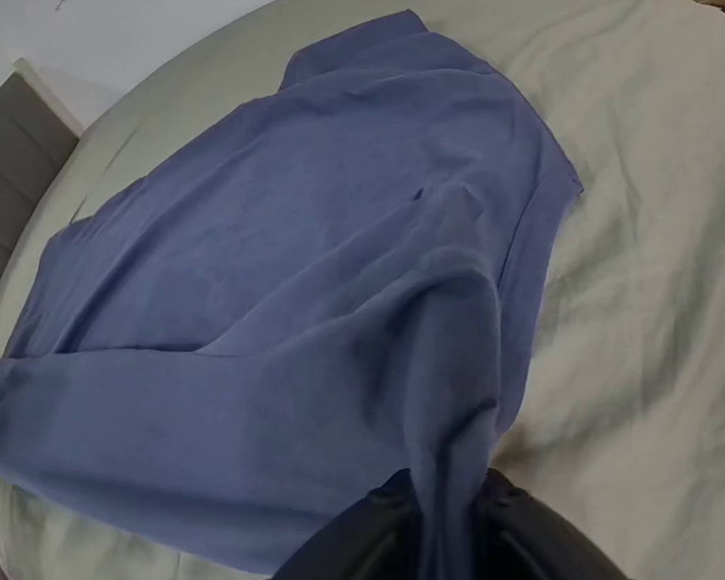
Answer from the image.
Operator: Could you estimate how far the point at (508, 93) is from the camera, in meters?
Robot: About 0.245 meters.
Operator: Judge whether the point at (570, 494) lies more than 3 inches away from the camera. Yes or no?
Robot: yes
